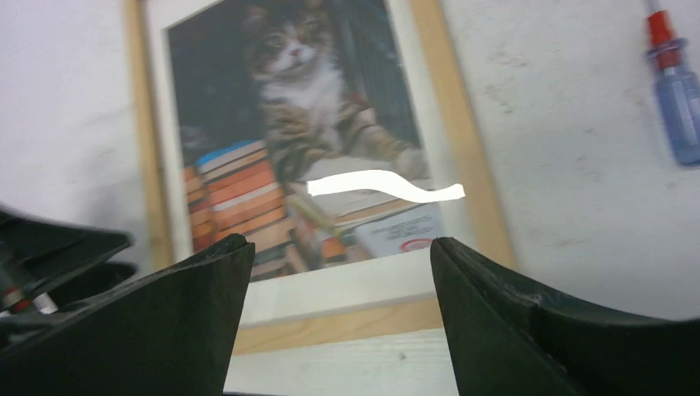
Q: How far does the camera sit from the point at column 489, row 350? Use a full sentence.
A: The camera depth at the point at column 489, row 350 is 91 millimetres.
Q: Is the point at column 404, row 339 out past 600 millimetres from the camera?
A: No.
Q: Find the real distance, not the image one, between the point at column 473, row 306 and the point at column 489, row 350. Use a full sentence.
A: Measured point to point, the point at column 473, row 306 and the point at column 489, row 350 are 14 millimetres apart.
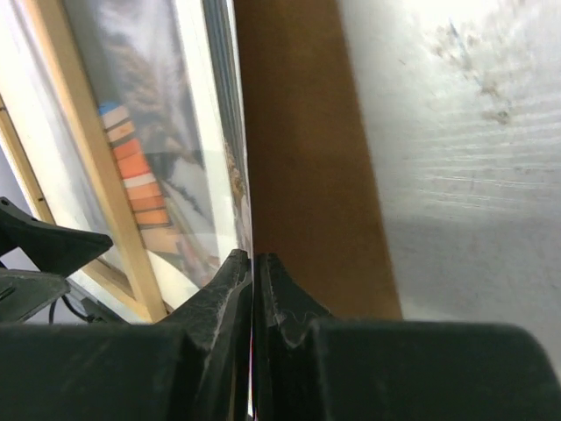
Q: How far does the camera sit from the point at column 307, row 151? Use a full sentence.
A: The camera depth at the point at column 307, row 151 is 152 millimetres.
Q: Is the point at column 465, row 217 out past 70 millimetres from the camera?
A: Yes.
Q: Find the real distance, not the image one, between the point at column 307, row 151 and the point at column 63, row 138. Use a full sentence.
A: Measured point to point, the point at column 307, row 151 and the point at column 63, row 138 are 301 millimetres apart.
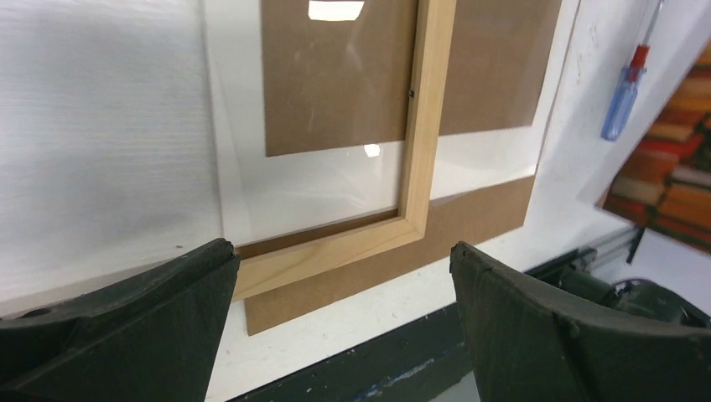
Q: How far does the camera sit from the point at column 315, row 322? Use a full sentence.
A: The camera depth at the point at column 315, row 322 is 262 millimetres.
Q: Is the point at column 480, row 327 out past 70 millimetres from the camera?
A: Yes.
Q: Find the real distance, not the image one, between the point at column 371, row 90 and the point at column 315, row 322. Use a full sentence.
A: Measured point to point, the point at column 371, row 90 and the point at column 315, row 322 are 164 millimetres apart.
